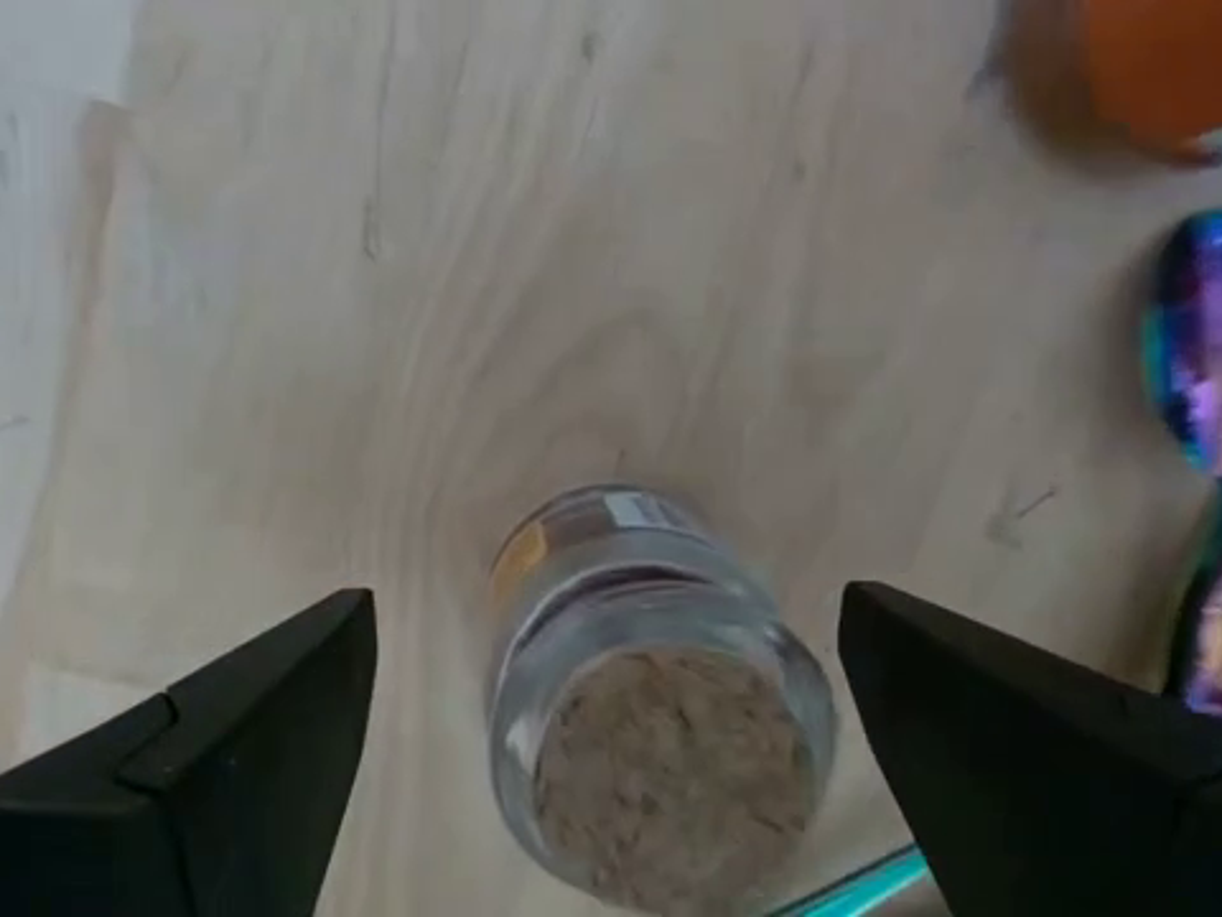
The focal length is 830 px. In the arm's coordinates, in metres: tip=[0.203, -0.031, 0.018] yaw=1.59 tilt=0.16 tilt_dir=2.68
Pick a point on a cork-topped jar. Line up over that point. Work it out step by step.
Cork-topped jar: at (660, 686)
Spot straight below the gripper: (602, 610)
Offset right in the picture ≈ 0.001 m
Offset up in the picture ≈ 0.003 m
Picture right, in the arm's axes = (cos(yaw), sin(yaw)) = (cos(1.59), sin(1.59)) = (-0.019, 1.000)
Picture up, in the arm's axes = (-sin(yaw), cos(yaw)) = (-1.000, -0.019)
Move = offset right × picture right + offset up × picture up = 0.001 × (-0.019, 1.000) + 0.003 × (-1.000, -0.019) = (-0.003, 0.001) m
New position = tip + move = (0.203, -0.031) + (-0.003, 0.001) = (0.200, -0.030) m
Distance to move = √((-0.003)² + 0.001²) = 0.003 m
Already lined up (within 0.02 m)? 0.003 < 0.02, so yes
